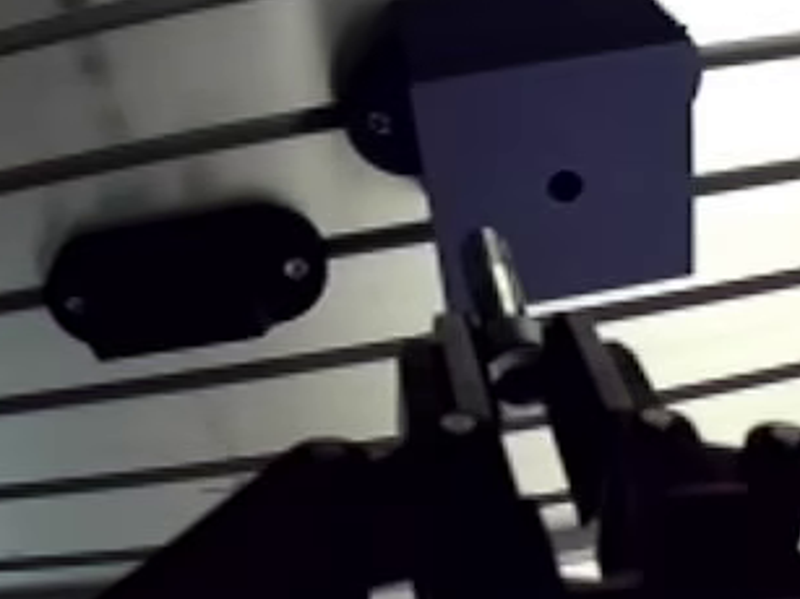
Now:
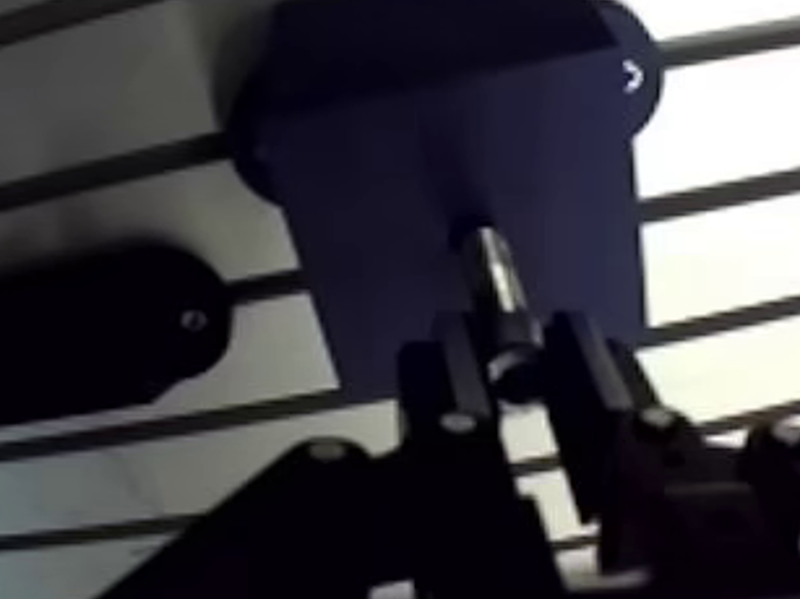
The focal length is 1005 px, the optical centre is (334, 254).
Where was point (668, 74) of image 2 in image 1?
[705, 74]
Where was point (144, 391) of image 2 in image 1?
[246, 331]
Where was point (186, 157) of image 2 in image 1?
[299, 127]
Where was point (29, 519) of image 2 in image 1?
[109, 460]
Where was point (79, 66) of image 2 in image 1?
[217, 41]
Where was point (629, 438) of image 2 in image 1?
on the gripper
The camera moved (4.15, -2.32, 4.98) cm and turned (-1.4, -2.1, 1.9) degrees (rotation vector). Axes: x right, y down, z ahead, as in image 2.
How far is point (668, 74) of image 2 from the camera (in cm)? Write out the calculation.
Match in image 1: (705, 74)
Lens distortion: too large to triangulate
Depth ≈ 26.6 cm
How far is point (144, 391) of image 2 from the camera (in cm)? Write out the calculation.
Match in image 1: (246, 331)
Lens distortion: small
Without the rotation = (246, 331) rotated by (1.4, 2.1, -1.9) degrees = (285, 308)
Parallax in x = 285 - 144 = 141 px
Pixels from centre = 285 - 334 = -49 px
Depth = (focal length × move right - pixels from centre × move ahead) / parallax = (1005 × 4.15 - (-49) × 4.98) / 141 = (4170.75 - (-244.02)) / 141 = 4414.77 / 141 = 31.3 cm
